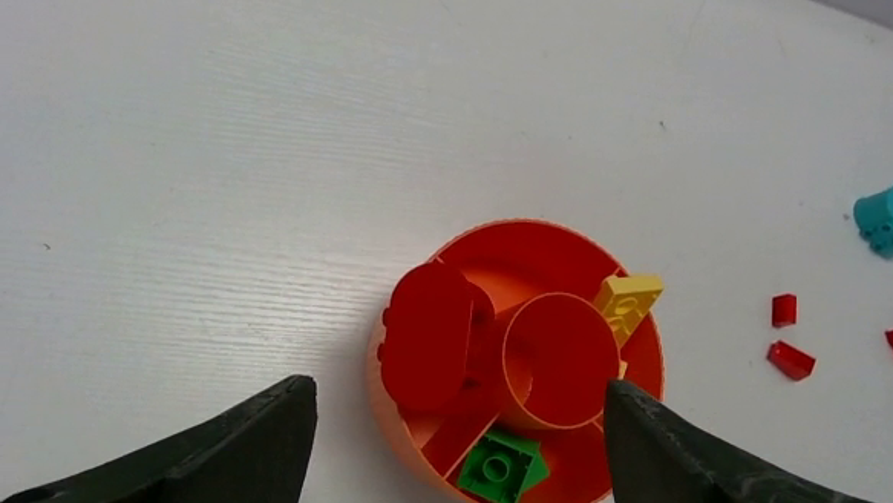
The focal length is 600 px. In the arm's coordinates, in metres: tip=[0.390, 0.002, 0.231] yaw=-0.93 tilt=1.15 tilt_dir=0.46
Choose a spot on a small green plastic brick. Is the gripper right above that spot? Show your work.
Small green plastic brick: pixel (506, 465)
Spot straight below the gripper: (326, 429)
Offset right in the picture ≈ 0.076 m
Offset up in the picture ≈ -0.019 m
Picture right, in the arm's axes = (cos(yaw), sin(yaw)) = (cos(-0.93), sin(-0.93)) = (0.598, -0.802)
Picture up, in the arm's axes = (-sin(yaw), cos(yaw)) = (0.802, 0.598)
Move = offset right · picture right + offset up · picture up = 0.076 · (0.598, -0.802) + (-0.019) · (0.802, 0.598) = (0.030, -0.072) m
Goal = tip + move = (0.390, 0.002) + (0.030, -0.072) = (0.420, -0.070) m
Length of the move = √(0.030² + (-0.072)²) = 0.078 m
Lined up (within 0.02 m)? 0.078 ≥ 0.02, so no
